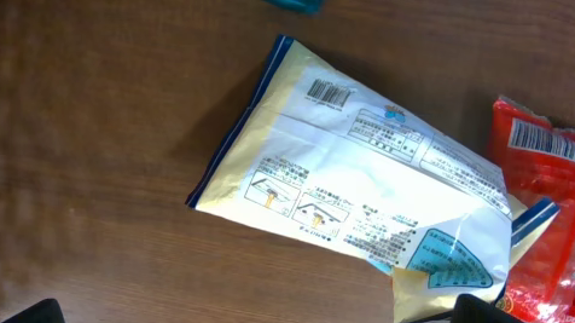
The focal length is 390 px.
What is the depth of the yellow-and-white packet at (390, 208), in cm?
23.1
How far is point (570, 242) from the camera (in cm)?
24.5
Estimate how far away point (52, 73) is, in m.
0.292
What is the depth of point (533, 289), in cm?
24.8
